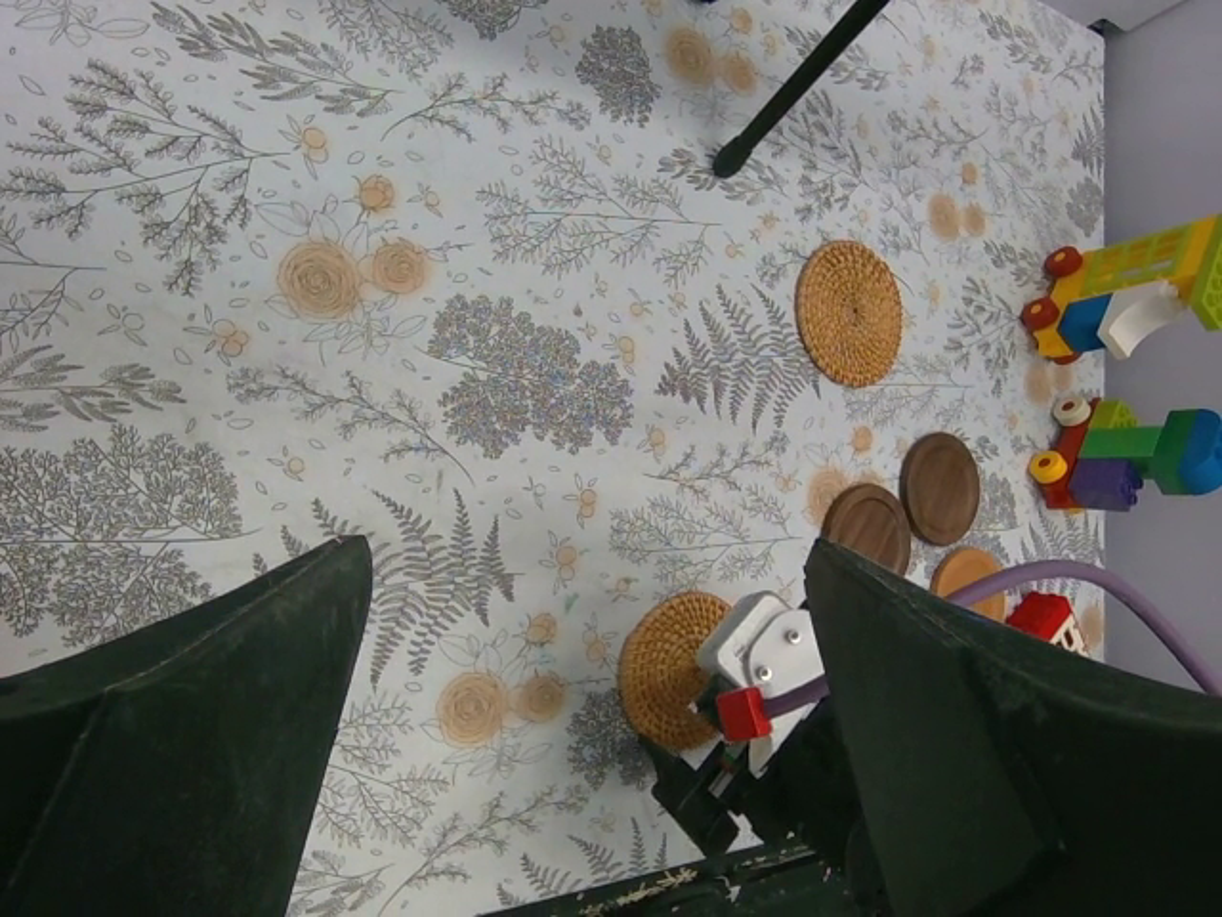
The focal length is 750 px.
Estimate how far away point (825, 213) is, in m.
0.542
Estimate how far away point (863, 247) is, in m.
0.556
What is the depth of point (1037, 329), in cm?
65.0
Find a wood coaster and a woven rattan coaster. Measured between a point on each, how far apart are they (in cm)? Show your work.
Wood coaster: at (940, 476), depth ≈ 58.9 cm
Woven rattan coaster: at (850, 314), depth ≈ 54.6 cm
Gap across the image ≈ 14.7 cm
Depth gap = 58.9 − 54.6 = 4.3 cm
Distance = √(gap across the image² + depth gap²) = √(14.7² + 4.3²) = 15.3 cm
